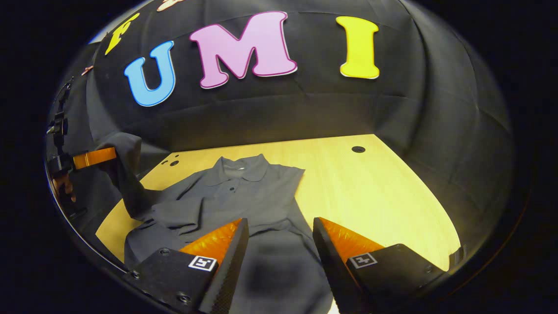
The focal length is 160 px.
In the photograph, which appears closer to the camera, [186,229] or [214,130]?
[186,229]

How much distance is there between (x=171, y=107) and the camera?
1.853ft

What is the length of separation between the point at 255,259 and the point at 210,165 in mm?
478

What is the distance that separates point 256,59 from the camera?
1.464 feet

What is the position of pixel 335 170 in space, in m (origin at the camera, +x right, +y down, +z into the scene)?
(0.170, 0.045, 0.453)

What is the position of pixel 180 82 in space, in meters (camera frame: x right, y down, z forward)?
(-0.404, -0.346, 0.490)

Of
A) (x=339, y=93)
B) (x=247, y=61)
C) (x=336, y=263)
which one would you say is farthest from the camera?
(x=339, y=93)

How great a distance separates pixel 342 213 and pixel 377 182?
5.86 inches

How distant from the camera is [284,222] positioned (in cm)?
29.4

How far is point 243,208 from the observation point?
377 millimetres

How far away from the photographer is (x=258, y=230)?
0.289 meters

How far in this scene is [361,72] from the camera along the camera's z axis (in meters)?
0.444

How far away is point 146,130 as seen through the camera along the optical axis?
0.645 m

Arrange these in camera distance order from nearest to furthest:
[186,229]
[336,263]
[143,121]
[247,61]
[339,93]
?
[336,263], [186,229], [247,61], [339,93], [143,121]

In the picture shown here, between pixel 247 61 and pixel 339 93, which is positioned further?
pixel 339 93

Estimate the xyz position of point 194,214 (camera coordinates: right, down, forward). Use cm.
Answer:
(-20.4, 16.0, 31.9)

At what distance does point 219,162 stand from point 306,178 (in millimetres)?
343

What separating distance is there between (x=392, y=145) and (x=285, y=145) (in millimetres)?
523

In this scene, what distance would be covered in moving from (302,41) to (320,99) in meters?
0.263

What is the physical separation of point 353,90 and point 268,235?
1.963ft

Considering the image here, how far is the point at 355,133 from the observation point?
0.640 m

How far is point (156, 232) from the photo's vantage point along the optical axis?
0.289 m
